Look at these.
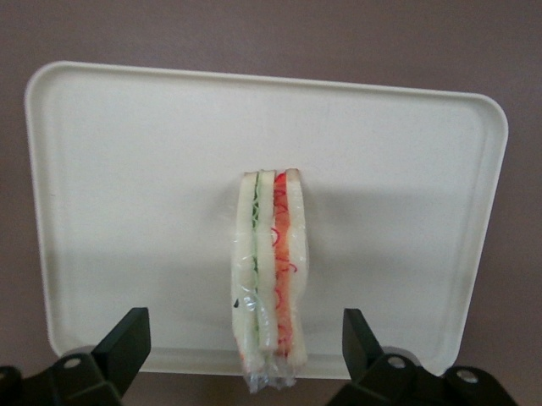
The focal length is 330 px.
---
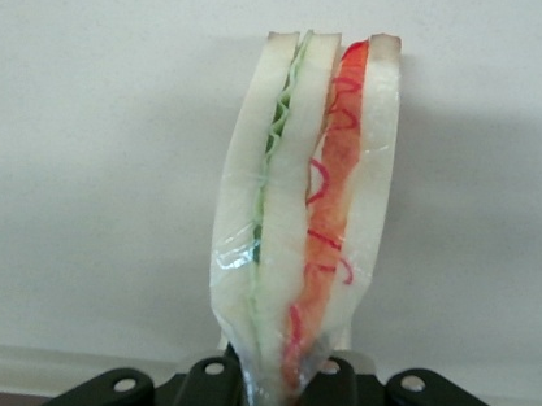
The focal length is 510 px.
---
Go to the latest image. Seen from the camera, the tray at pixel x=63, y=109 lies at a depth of 8.9 inches.
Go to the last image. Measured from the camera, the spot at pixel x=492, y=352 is 9.8 inches away.
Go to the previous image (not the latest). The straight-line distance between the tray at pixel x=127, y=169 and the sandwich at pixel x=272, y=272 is 5.8 inches.
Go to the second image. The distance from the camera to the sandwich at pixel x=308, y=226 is 5.0 inches.
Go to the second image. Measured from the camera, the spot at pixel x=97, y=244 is 9.7 inches away.
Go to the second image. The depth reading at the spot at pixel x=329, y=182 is 5.2 inches.
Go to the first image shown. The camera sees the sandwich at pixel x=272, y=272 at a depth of 8.9 inches.
